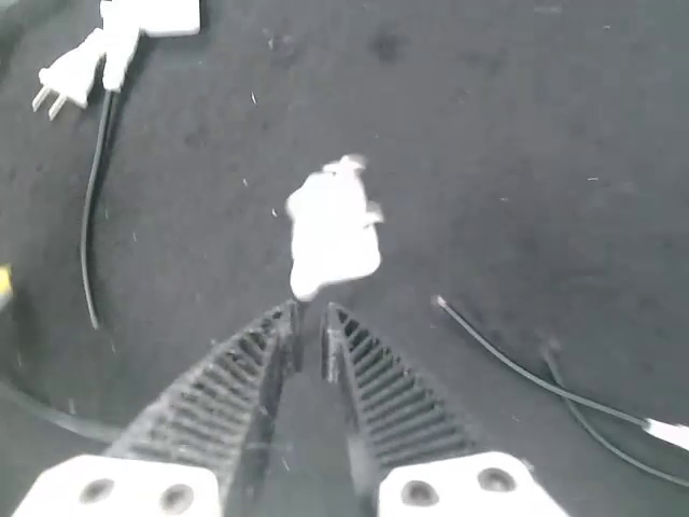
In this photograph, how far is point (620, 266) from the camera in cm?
25.3

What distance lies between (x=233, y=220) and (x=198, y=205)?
20 millimetres

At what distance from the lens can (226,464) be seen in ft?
0.262

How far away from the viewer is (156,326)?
0.257 meters

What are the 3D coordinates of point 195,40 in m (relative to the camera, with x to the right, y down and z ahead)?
(-0.074, -0.110, 0.256)

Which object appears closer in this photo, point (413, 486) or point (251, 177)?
point (413, 486)

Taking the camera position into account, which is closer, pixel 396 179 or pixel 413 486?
pixel 413 486

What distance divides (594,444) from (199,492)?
0.246 meters

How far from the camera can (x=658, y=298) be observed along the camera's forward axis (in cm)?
25.3

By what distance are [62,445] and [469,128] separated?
0.888 ft

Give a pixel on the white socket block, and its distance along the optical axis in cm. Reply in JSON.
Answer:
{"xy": [334, 233], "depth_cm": 25.5}

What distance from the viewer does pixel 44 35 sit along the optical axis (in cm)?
25.5

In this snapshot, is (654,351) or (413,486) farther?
(654,351)

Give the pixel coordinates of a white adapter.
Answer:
(151, 14)

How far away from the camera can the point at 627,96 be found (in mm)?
252

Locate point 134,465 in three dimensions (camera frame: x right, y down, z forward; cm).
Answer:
(-3.1, 3.3, 7.6)

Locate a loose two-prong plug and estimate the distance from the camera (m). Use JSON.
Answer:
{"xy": [75, 80], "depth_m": 0.250}

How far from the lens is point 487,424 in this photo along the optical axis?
10.01 inches

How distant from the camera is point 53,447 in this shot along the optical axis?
259 millimetres

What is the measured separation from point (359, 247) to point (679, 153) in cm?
17.2
